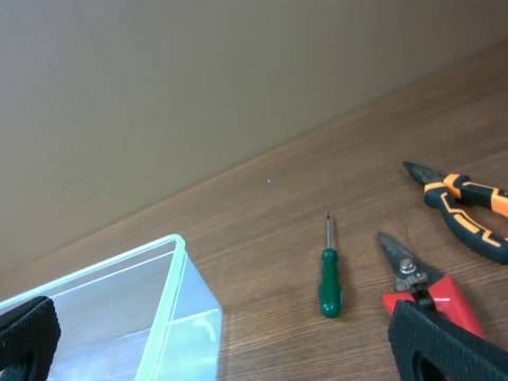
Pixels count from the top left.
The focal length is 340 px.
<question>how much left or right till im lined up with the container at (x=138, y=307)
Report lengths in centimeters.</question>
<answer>10 cm to the left.</answer>
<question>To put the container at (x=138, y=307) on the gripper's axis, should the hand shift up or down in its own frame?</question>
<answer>Down.</answer>
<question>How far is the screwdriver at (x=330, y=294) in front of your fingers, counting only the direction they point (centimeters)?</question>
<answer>Approx. 15 cm.</answer>
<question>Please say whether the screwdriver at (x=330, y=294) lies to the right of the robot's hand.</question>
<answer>Yes.</answer>
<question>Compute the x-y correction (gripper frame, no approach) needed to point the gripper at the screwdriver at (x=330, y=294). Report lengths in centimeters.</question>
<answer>9 cm to the right and 13 cm down.</answer>
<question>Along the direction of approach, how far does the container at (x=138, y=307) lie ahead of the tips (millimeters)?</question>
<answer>Approx. 215 mm.</answer>
